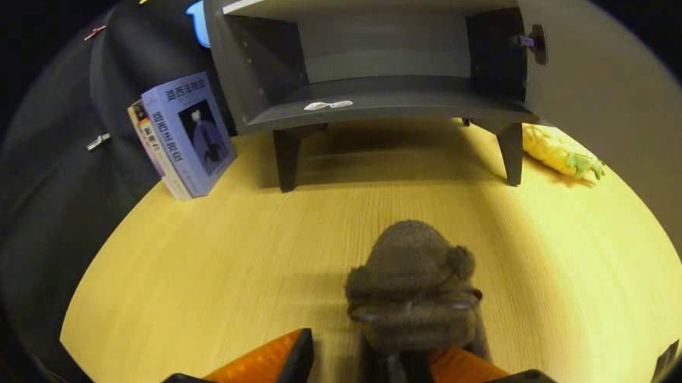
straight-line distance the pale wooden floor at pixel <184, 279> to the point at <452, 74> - 62.9 centimeters
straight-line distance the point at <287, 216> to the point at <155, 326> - 23.9 centimeters
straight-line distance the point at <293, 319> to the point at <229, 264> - 11.7 centimeters
